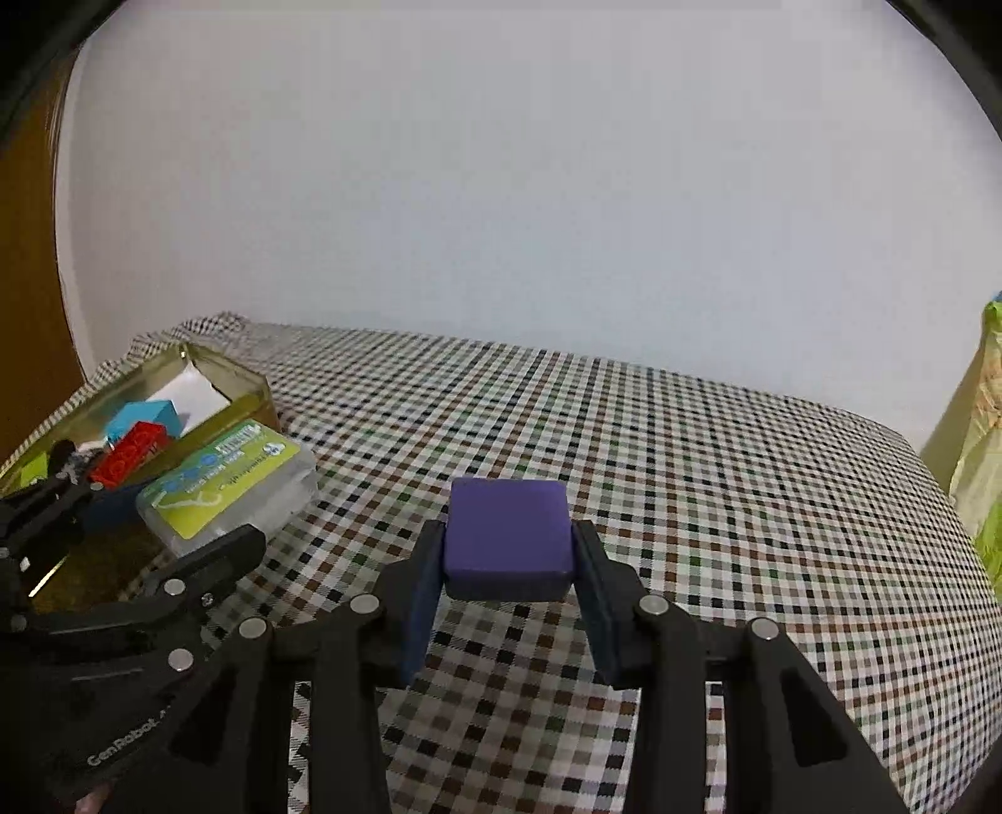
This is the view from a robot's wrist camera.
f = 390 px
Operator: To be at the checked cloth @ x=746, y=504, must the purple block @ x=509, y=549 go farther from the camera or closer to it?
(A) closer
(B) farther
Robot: B
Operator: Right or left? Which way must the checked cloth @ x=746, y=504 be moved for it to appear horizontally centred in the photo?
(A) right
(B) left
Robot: B
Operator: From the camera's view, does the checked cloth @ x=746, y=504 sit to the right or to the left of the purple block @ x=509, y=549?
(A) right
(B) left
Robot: A
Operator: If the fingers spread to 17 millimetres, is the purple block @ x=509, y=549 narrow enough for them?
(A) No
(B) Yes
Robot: A
